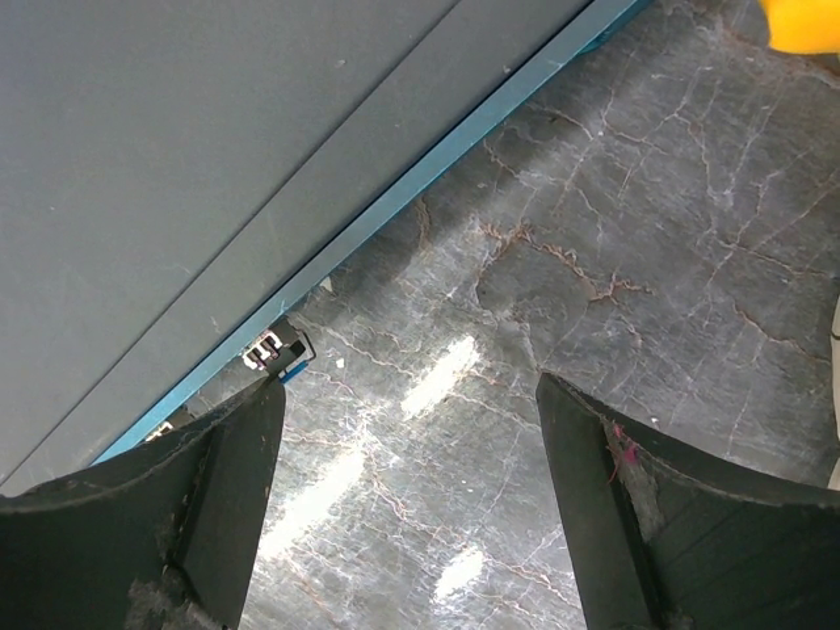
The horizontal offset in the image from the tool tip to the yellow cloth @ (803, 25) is 0.07 m to the right.
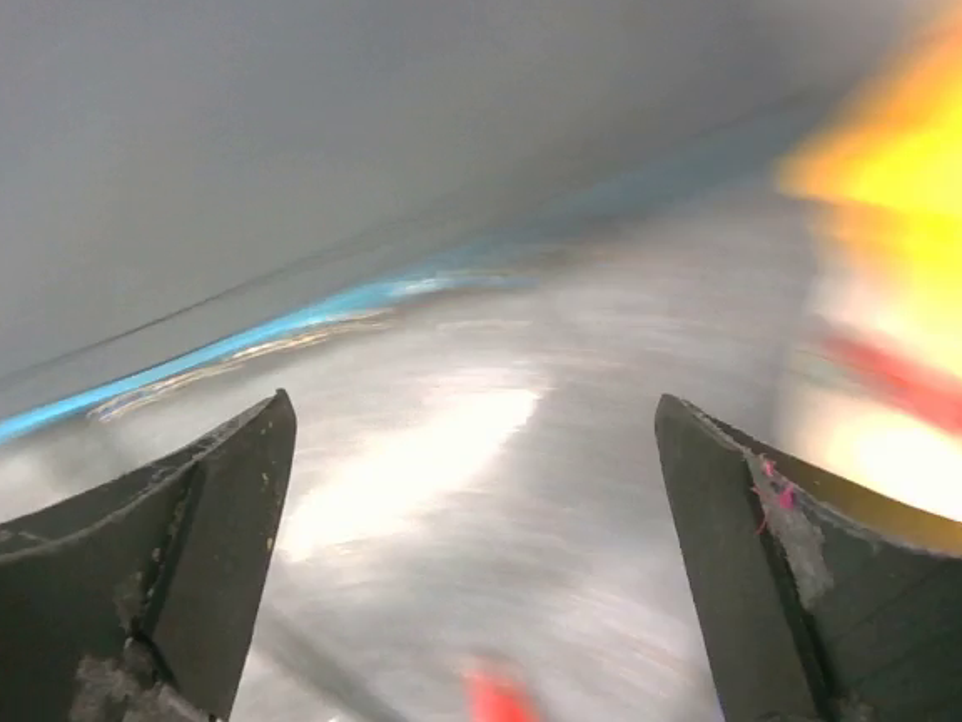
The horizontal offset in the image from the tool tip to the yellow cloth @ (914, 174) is 0.15 m to the right.
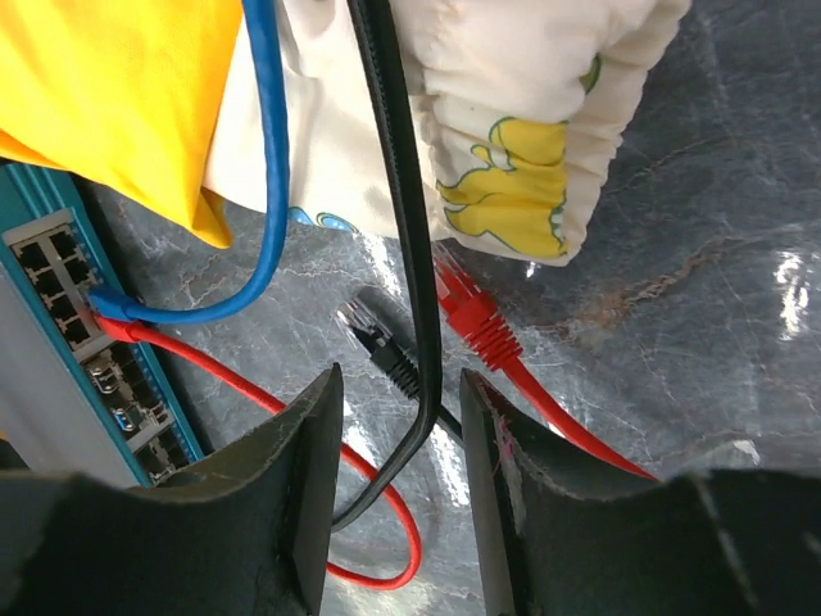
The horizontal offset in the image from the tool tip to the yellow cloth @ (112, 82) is 0.07 m to the left.
